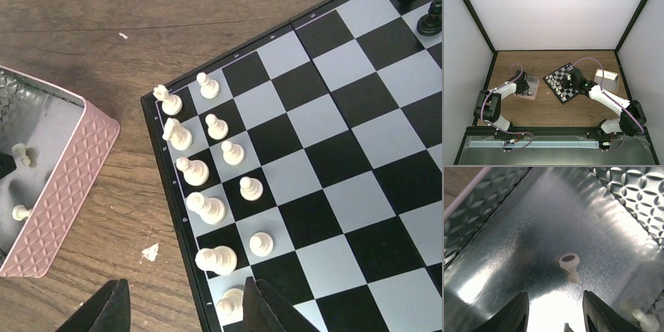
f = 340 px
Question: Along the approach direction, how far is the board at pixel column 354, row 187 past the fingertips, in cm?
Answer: 12.2 cm

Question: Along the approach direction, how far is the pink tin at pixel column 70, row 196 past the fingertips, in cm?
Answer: 19.6 cm

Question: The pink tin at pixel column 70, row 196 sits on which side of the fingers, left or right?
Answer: Left

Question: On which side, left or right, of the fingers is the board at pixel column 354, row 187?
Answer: Right

